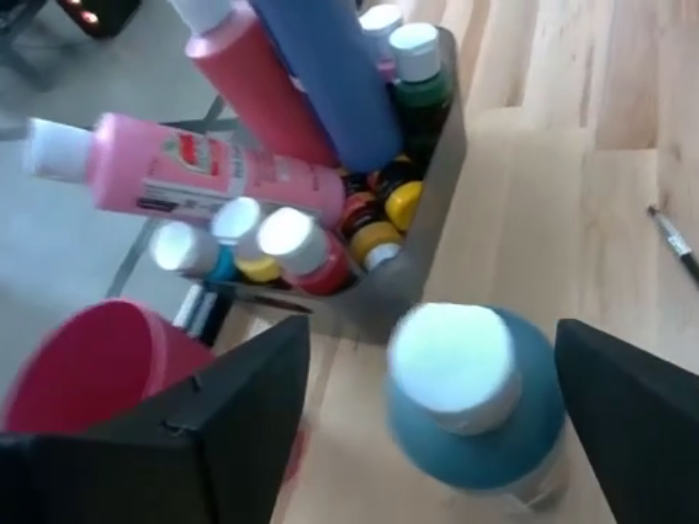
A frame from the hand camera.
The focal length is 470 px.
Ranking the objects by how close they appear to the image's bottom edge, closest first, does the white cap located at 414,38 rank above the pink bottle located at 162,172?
no

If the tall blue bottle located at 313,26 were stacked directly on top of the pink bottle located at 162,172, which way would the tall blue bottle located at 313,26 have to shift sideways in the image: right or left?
left

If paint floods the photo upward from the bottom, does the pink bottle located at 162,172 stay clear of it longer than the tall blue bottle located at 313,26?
no

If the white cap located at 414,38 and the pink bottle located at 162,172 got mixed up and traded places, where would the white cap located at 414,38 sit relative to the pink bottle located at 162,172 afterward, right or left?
left

